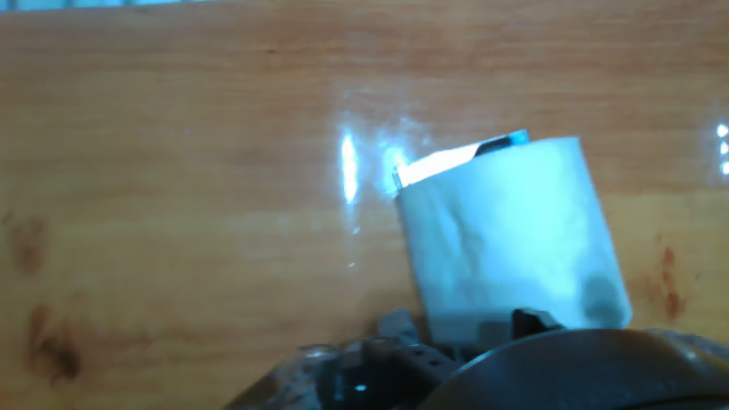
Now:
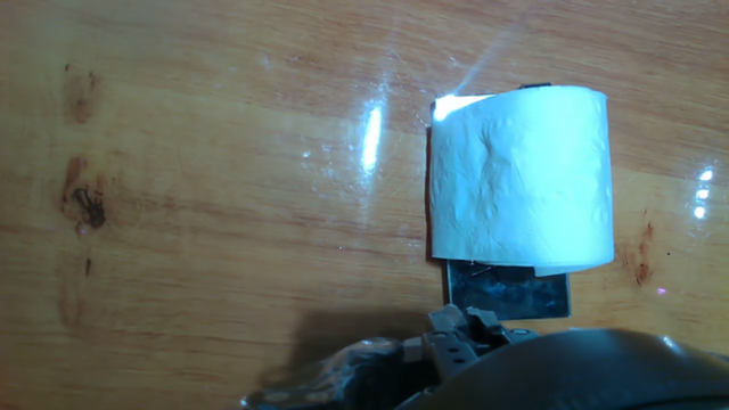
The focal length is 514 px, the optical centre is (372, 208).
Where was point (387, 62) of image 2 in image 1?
[337, 138]
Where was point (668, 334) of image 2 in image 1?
hidden
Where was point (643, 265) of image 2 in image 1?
[672, 296]
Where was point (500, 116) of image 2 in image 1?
[463, 188]
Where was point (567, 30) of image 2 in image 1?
[526, 58]
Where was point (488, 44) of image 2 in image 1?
[443, 94]
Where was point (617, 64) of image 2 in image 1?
[590, 82]
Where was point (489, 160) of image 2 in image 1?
[463, 235]
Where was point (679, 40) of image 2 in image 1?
[653, 40]
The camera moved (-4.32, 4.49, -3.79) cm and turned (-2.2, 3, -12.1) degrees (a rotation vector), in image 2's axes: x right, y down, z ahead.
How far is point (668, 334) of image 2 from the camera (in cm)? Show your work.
Same point in image 1: hidden, so can't triangulate
Depth ≈ 42.5 cm
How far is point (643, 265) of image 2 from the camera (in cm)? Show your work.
Same point in image 1: (672, 296)
Lens distortion: small
With the camera's turn undone = (672, 296) rotated by (2.2, -3, 12.1) degrees = (613, 330)
Disparity in y = 330 - 265 = 65 px
Pixels from centre = 330 - 208 = 122 px
Depth = (focal length × move down - pixels from centre × move ahead) / disparity = (514 × 4.49 - 122 × (-3.79)) / 65 = (2307.86 - (-462.38)) / 65 = 2770.24 / 65 = 42.6 cm
